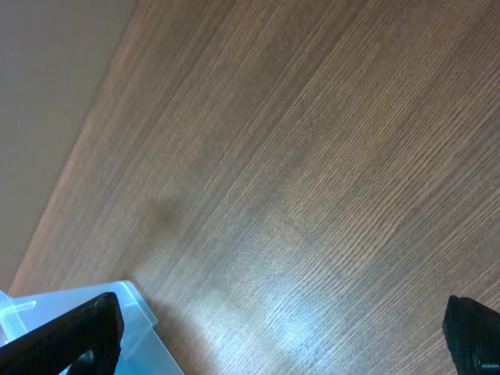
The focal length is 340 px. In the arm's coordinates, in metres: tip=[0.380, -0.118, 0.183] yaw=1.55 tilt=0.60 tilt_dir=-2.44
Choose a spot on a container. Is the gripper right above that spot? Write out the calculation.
Container: pixel (6, 317)
Spot straight below the gripper: (394, 232)
Gap right in the picture ≈ -0.297 m
Gap up in the picture ≈ -0.075 m
Picture right, in the arm's axes = (cos(yaw), sin(yaw)) = (cos(1.55), sin(1.55)) = (0.021, 1.000)
Picture up, in the arm's axes = (-sin(yaw), cos(yaw)) = (-1.000, 0.021)
Move = gap right × picture right + gap up × picture up = -0.297 × (0.021, 1.000) + (-0.075) × (-1.000, 0.021) = (0.069, -0.299) m
New position = tip + move = (0.380, -0.118) + (0.069, -0.299) = (0.449, -0.417) m
Distance to move = √(0.069² + (-0.299)²) = 0.307 m
Lined up (within 0.02 m)? 0.307 ≥ 0.02, so no
